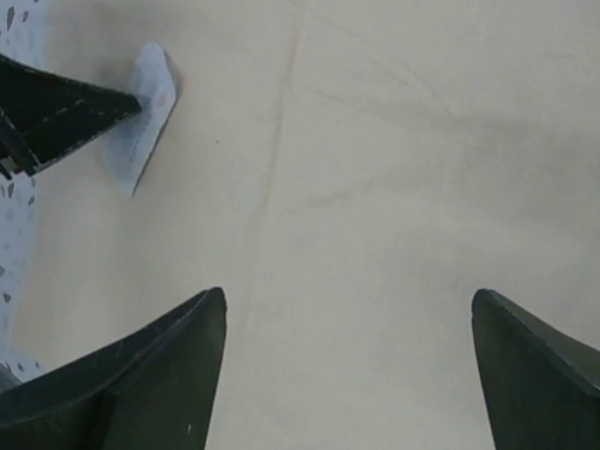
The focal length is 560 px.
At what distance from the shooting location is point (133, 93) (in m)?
0.437

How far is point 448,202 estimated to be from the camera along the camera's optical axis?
0.266 metres

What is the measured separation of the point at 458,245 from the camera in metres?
0.264

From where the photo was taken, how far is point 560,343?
0.098m

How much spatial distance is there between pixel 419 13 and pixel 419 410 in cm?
20.0

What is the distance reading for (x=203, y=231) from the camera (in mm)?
395

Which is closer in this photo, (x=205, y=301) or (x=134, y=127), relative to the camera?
(x=205, y=301)

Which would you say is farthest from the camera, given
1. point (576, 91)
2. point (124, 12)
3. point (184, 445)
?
point (124, 12)

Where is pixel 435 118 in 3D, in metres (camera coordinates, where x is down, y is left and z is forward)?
(-0.051, -0.065, 0.267)

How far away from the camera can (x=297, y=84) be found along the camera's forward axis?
325mm

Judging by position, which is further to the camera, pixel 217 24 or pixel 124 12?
pixel 124 12

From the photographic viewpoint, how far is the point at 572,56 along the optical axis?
22.2 cm

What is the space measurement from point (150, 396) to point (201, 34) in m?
0.324

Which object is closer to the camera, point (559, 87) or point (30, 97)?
point (559, 87)

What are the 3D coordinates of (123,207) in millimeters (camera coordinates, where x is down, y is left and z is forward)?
(-14, 140, 460)

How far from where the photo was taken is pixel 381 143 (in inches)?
11.38

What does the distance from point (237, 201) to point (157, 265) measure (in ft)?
0.349

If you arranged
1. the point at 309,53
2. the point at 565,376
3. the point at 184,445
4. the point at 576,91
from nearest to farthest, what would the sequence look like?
the point at 565,376 → the point at 184,445 → the point at 576,91 → the point at 309,53

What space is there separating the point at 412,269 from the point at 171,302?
0.699 ft

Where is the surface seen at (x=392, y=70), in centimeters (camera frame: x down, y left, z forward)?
(-7.8, -4.7, 28.1)

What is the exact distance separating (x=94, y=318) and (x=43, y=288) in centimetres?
9.8

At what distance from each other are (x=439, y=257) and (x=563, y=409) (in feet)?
0.630

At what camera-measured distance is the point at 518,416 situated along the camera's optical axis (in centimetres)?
10.6
